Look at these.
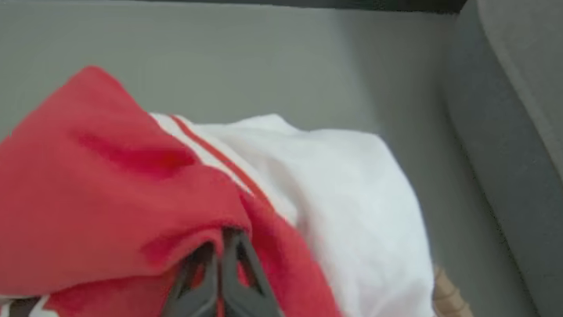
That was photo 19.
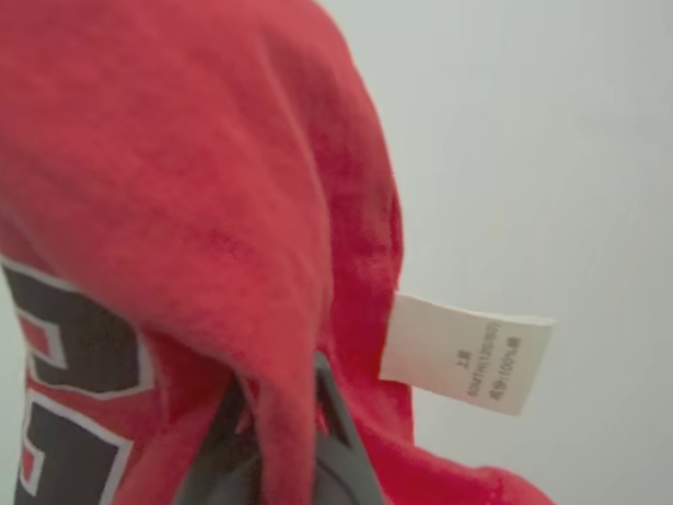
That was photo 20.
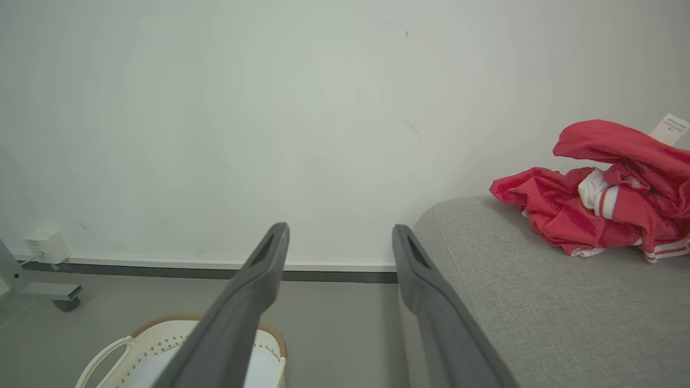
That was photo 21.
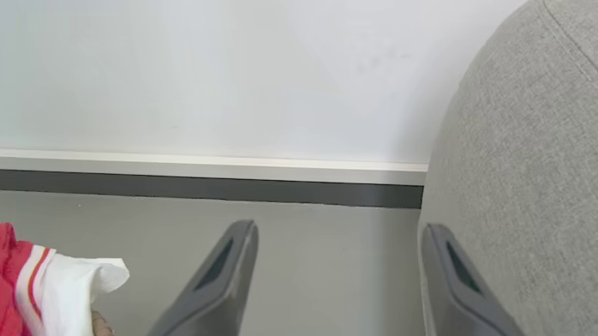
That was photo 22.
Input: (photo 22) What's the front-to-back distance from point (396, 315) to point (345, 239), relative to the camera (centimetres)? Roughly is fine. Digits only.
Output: 8
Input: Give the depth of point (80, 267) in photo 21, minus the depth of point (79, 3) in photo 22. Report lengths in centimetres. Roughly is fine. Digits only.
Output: 35
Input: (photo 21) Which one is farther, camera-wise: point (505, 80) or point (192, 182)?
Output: point (192, 182)
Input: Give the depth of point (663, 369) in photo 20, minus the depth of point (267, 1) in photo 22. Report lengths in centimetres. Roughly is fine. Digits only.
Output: 19
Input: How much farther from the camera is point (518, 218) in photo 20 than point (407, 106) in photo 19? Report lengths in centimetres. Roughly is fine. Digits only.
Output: 9
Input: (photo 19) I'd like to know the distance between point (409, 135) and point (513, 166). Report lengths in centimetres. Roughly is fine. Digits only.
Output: 13
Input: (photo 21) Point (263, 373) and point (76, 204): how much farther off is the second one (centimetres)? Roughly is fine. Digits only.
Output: 23
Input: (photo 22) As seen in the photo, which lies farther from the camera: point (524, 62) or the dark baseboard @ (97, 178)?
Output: dark baseboard @ (97, 178)
